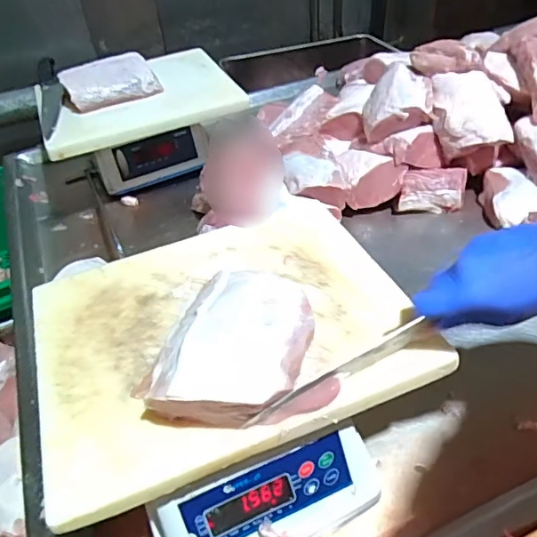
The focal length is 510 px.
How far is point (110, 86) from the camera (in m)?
0.95
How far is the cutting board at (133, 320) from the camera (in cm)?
53.6
